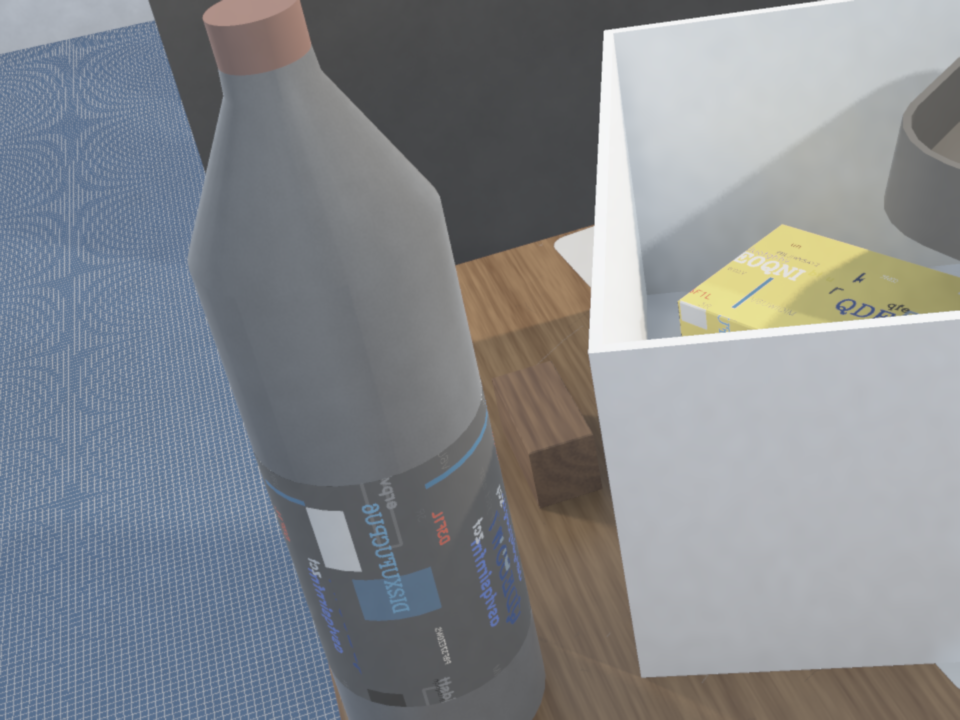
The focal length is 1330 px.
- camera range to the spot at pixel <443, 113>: 1120 millimetres
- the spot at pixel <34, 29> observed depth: 3819 millimetres
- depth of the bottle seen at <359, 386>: 437 millimetres
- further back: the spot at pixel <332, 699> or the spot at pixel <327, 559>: the spot at pixel <332, 699>
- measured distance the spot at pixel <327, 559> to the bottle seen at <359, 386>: 82 millimetres
